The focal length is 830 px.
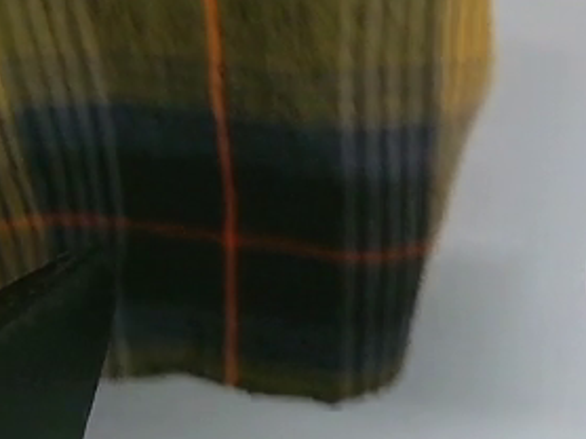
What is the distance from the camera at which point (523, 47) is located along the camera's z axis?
17.9 cm

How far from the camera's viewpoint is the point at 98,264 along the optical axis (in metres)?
0.15

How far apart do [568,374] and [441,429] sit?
0.03 m

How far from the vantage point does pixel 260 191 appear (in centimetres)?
15.0

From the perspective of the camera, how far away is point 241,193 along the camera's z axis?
0.495 ft

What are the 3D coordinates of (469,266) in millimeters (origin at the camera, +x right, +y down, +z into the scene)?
(42, 11, 191)

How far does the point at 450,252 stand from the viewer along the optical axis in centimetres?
19.0

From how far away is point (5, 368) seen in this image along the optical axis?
109 millimetres

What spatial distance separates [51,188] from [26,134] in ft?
0.04

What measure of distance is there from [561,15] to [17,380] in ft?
0.44

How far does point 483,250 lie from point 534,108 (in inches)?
1.38

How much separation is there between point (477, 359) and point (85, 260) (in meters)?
0.10

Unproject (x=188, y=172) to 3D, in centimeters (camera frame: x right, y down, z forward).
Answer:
(-1.9, -0.9, 15.0)

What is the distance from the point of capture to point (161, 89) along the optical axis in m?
0.14

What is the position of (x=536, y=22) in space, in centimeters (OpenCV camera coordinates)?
(5.5, -4.5, 17.8)

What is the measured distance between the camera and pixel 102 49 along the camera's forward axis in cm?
14.1

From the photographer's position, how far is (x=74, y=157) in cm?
14.9

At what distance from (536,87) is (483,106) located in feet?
0.04
